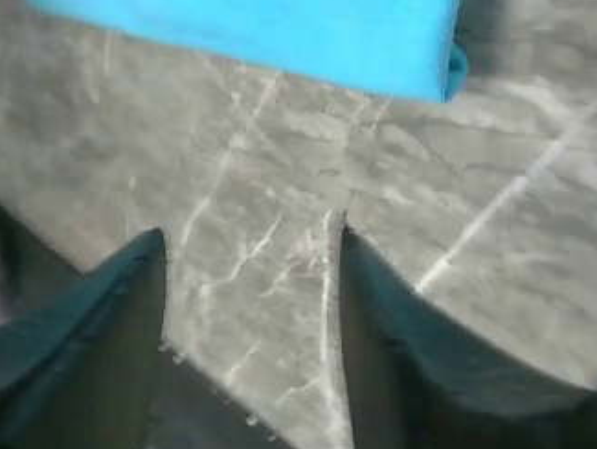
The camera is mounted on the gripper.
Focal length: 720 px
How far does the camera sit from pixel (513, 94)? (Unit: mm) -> 177 mm
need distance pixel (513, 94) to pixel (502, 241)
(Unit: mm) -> 45 mm
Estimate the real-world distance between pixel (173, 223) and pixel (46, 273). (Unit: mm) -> 169 mm
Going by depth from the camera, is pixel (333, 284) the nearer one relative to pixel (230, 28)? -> no
